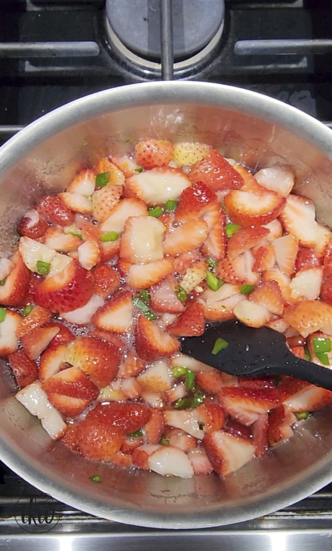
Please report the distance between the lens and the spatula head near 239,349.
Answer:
17.7 in
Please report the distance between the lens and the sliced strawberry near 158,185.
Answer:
18.4 in
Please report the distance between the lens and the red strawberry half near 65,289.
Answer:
17.7 in
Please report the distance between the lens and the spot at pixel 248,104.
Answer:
16.8 in
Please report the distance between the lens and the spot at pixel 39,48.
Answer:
18.6 in
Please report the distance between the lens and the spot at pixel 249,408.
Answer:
18.0 in
